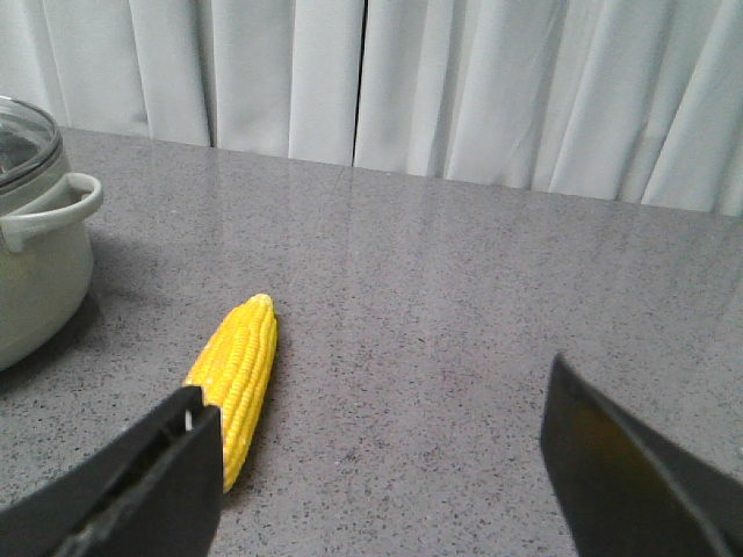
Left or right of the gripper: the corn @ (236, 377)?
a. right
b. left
b
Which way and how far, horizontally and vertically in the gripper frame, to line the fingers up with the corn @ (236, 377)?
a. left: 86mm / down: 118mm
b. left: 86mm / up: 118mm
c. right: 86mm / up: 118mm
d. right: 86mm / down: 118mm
a
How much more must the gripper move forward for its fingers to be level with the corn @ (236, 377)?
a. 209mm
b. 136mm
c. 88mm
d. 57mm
a
